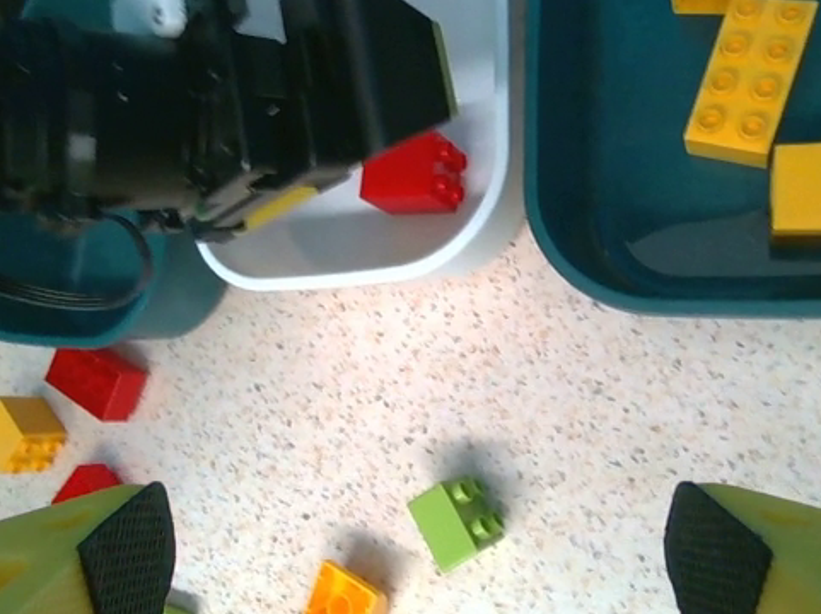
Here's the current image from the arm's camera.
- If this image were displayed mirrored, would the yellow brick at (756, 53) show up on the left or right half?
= left
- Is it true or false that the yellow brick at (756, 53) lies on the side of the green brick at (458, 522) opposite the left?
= true
